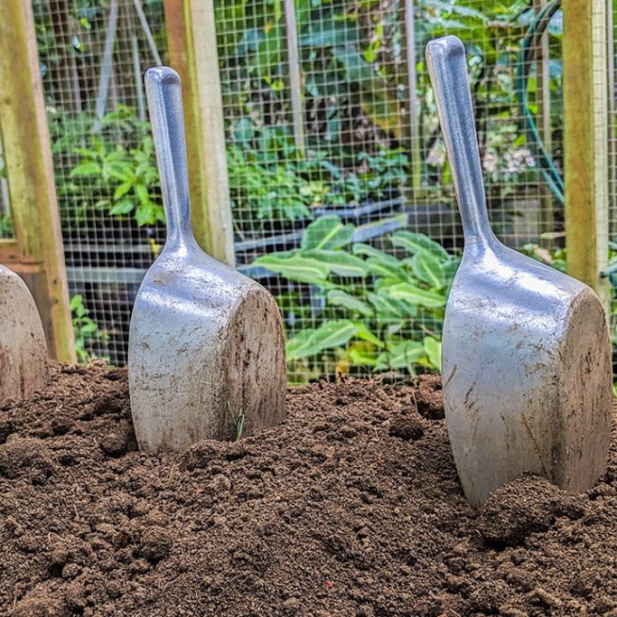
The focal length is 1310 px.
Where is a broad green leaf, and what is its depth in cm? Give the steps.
Position in the image: (320, 339)
Opposite edges: (287, 351), (354, 325)
Size in pixels = sqrt((354 - 287)^2 + (351 - 325)^2) = 72 px
Physical size: about 18.2 cm
Depth = focal length * physical size / size in pixels = 1310 * 18.2 / 72 = 331.1 cm
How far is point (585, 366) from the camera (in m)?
1.892
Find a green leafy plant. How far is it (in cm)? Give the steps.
Position in the image: (366, 299)
Opposite edges: (255, 264), (442, 317)
Size in pixels = sqrt((442 - 255)^2 + (317 - 264)^2) = 194 px
Physical size: about 50.4 cm
Depth = focal length * physical size / size in pixels = 1310 * 50.4 / 194 = 340.3 cm
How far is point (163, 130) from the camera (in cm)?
208.8
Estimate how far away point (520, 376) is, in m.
1.877
